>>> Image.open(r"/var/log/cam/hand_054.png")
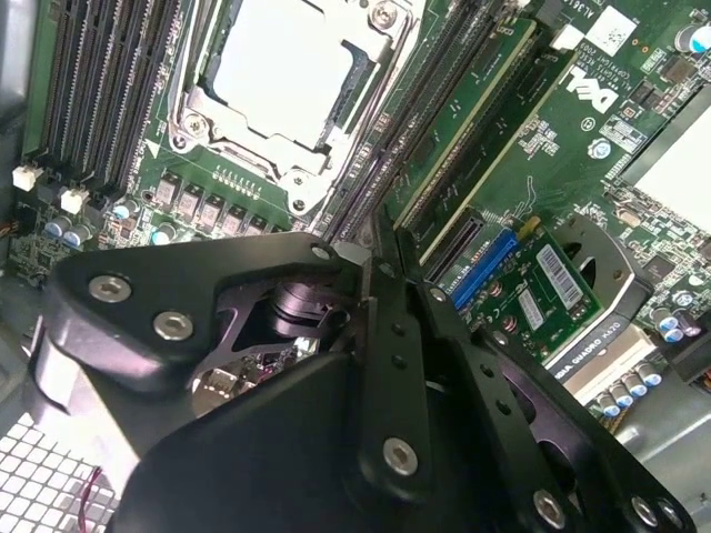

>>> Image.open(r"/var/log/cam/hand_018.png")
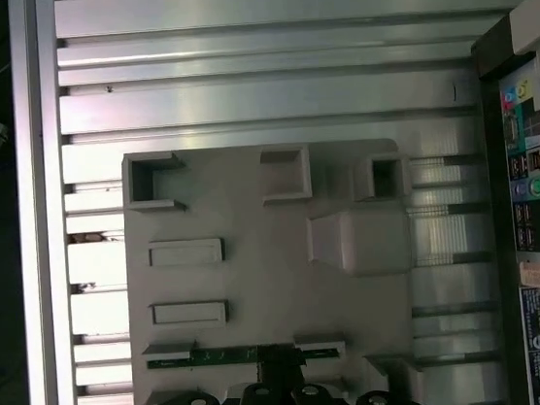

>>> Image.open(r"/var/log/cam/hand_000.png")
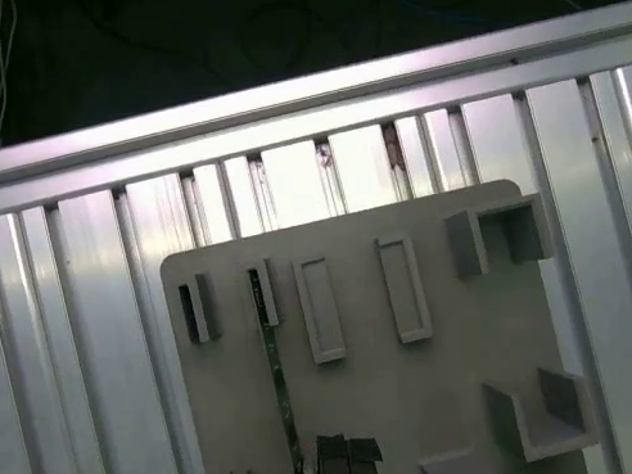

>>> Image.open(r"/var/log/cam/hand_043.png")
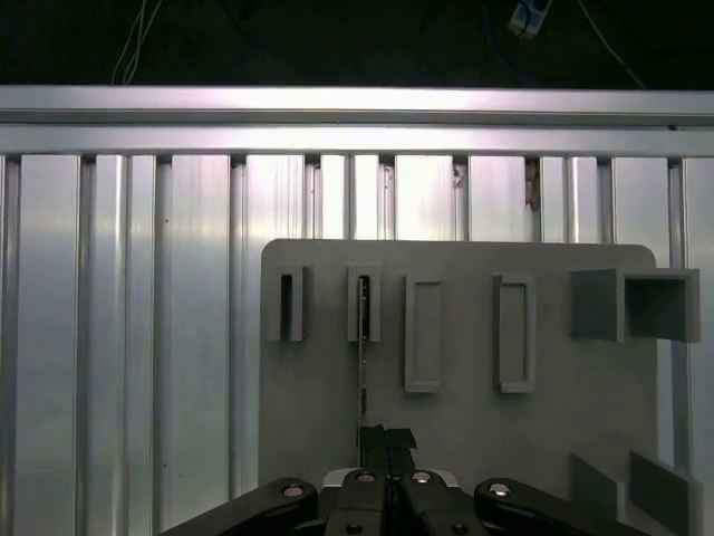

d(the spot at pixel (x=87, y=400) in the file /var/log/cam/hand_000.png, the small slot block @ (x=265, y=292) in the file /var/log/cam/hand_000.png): 123 millimetres
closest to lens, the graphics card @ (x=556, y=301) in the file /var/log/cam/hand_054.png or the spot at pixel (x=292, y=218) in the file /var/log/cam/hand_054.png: The graphics card @ (x=556, y=301) in the file /var/log/cam/hand_054.png
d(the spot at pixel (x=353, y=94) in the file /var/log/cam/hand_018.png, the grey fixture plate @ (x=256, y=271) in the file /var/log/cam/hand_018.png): 161 millimetres
